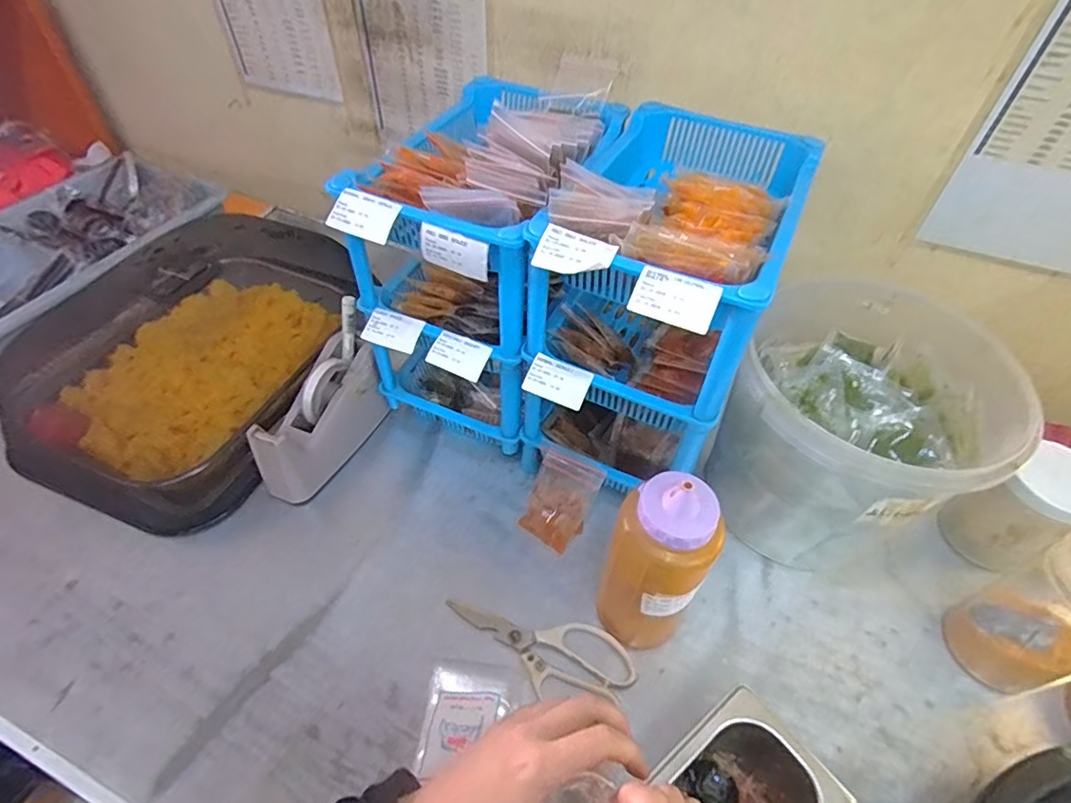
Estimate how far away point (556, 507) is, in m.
0.630
